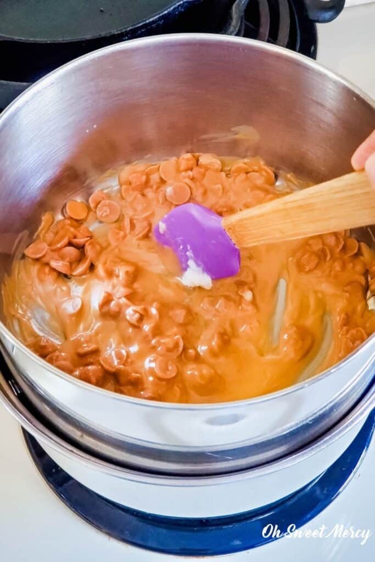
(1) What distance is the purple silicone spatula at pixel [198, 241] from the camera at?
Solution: 18.6 inches
